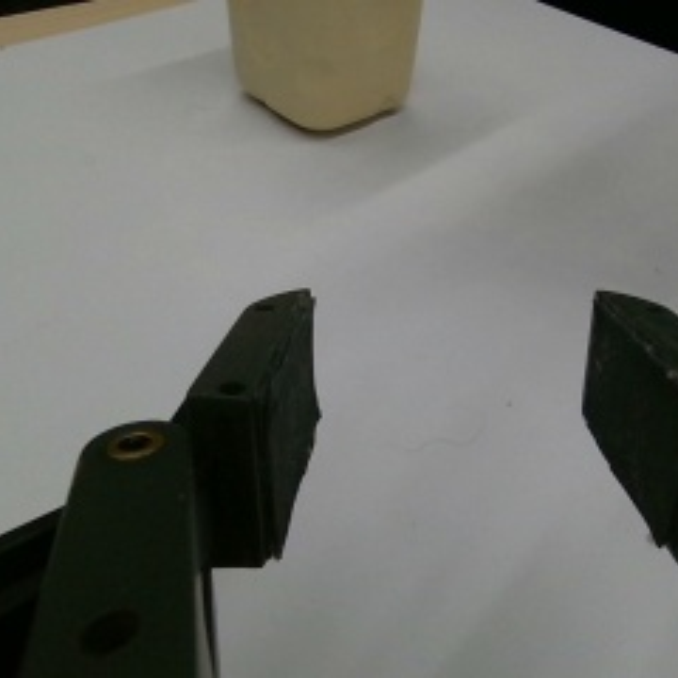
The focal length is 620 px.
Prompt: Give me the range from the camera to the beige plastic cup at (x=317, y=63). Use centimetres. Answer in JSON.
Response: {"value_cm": 30}

